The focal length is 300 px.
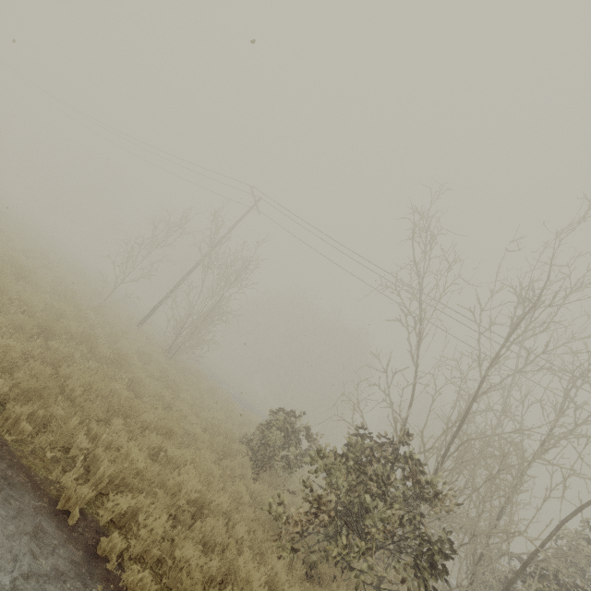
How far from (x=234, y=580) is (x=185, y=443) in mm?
3951

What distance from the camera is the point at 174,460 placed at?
20.7ft

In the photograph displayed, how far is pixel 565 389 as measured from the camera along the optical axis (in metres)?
8.70

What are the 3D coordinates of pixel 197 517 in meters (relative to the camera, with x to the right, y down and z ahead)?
(-1.90, 4.28, 5.70)

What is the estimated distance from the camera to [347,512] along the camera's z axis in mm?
6699

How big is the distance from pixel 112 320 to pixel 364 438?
42.1 ft

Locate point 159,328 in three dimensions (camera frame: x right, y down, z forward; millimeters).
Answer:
(-12582, 3028, 27297)

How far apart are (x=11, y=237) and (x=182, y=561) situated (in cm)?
1929

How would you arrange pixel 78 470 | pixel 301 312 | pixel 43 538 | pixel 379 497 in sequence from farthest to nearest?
1. pixel 301 312
2. pixel 379 497
3. pixel 78 470
4. pixel 43 538

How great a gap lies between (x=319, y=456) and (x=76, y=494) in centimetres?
444

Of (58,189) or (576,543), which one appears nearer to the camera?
(576,543)

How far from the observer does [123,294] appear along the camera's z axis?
105 ft

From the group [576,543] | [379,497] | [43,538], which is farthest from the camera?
[576,543]

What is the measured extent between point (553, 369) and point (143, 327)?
2120cm

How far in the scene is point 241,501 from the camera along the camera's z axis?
675cm

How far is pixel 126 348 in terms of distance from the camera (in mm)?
11430

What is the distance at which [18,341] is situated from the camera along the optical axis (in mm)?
5793

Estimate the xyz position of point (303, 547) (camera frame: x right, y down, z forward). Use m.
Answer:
(0.18, 5.64, 6.62)

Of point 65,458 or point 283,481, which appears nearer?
point 65,458

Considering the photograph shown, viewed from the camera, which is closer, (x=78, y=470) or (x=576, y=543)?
(x=78, y=470)

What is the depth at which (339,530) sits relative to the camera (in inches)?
278

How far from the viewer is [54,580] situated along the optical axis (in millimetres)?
3105
